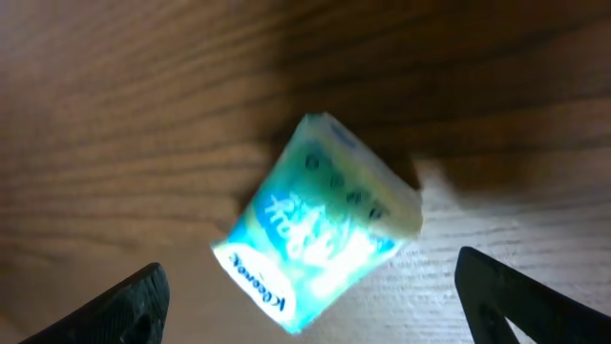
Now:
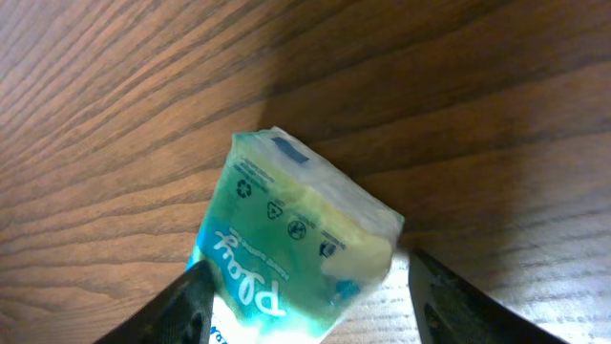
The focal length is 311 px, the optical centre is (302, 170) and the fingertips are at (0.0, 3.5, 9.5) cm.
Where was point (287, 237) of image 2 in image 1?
[345, 202]
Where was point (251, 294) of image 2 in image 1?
[300, 248]
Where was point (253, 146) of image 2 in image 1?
[320, 128]
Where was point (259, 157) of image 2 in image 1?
[324, 137]
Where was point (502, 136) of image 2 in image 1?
[512, 143]
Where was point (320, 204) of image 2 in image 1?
[372, 181]
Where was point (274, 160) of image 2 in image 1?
[336, 142]
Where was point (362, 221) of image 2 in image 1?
[401, 196]
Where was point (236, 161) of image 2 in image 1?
[307, 139]
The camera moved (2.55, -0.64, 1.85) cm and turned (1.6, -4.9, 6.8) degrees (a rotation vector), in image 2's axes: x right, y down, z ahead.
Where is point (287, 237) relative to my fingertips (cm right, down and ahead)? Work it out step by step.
Same point in image 1: (345, 202)
Lens distortion: small
Corrected for the turn = (345, 202) rotated by (-1.6, 4.9, -6.8) degrees = (377, 204)
Parallax in x = 377 - 287 = 90 px
Pixels from centre = 377 - 302 = 75 px
Depth = (focal length * move right - pixels from centre * move ahead) / parallax = (311 * 2.55 - 75 * 1.85) / 90 = (793.05 - 138.75) / 90 = 654.3 / 90 = 7.3 cm
Right of the camera = (x - centre x) * depth / focal length = (287 - 302) * 7.3 / 311 = -0.4 cm
Down from the camera = (y - centre y) * depth / focal length = (237 - 170) * 7.3 / 311 = 1.6 cm
From the fingertips = (right, down, depth) - fingertips = (-0.4, 1.6, 7.3) - (0.0, 3.5, 9.5) = (-0.4, -1.9, -2.2) cm
Would closing now pinch that exact spot? no
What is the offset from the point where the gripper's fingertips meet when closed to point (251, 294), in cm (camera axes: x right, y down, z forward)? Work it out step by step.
Same point in image 1: (300, 248)
Lens distortion: small
Corrected for the turn = (300, 248) rotated by (-1.6, 4.9, -6.8) degrees = (337, 256)
Parallax in x = 337 - 251 = 86 px
Pixels from centre = 337 - 302 = 35 px
Depth = (focal length * move right - pixels from centre * move ahead) / parallax = (311 * 2.55 - 35 * 1.85) / 86 = (793.05 - 64.75) / 86 = 728.3 / 86 = 8.5 cm
Right of the camera = (x - centre x) * depth / focal length = (251 - 302) * 8.5 / 311 = -1.4 cm
Down from the camera = (y - centre y) * depth / focal length = (294 - 170) * 8.5 / 311 = 3.4 cm
From the fingertips = (right, down, depth) - fingertips = (-1.4, 3.4, 8.5) - (0.0, 3.5, 9.5) = (-1.4, -0.1, -1.0) cm
Would closing now pinch that exact spot? yes
